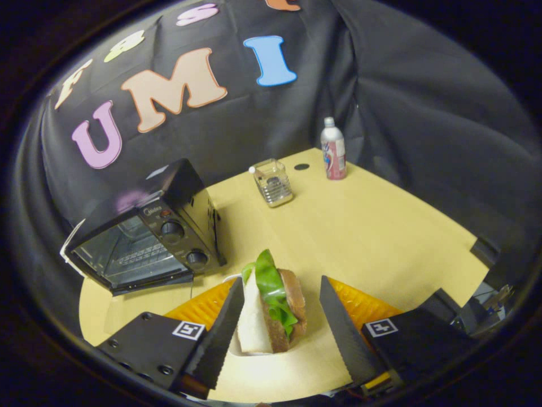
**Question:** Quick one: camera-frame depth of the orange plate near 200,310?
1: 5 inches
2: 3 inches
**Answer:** 2

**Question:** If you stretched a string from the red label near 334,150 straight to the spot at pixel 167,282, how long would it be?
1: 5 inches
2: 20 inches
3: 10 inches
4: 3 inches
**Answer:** 2

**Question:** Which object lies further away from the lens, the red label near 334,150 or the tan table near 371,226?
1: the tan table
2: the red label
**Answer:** 2

